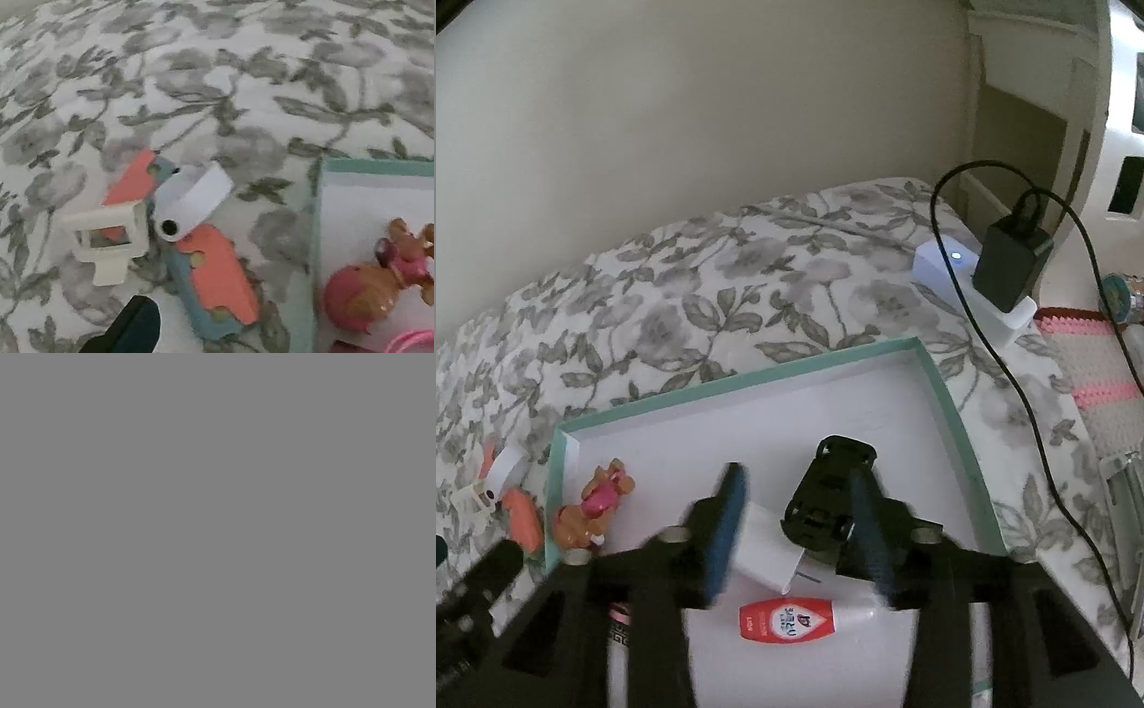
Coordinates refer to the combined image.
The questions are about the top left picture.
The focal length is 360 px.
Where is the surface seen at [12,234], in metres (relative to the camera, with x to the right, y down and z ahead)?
(-0.186, 0.047, 0.277)

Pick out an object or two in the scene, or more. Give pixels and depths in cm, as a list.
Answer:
- pink-gold ball [360, 294]: 16.0 cm

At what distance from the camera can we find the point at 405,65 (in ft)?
0.948

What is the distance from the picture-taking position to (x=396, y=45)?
12.01 inches

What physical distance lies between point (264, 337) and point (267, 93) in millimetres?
194

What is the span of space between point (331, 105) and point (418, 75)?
3.57 inches

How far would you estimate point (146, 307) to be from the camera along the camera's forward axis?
102 millimetres

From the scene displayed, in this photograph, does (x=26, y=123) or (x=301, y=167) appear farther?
(x=26, y=123)

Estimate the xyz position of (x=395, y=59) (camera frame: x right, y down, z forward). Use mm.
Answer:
(163, -115, 295)

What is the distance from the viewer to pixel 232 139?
0.277 metres

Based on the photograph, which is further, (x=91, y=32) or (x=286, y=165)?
(x=91, y=32)

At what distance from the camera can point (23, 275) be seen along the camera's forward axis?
0.254m

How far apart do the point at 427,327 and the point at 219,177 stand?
0.159m

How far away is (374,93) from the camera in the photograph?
10.57 inches

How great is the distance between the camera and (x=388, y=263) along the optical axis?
7.00 inches

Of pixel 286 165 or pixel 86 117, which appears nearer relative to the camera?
pixel 286 165

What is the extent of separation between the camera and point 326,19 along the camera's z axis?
13.46 inches

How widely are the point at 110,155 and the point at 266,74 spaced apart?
0.496 ft
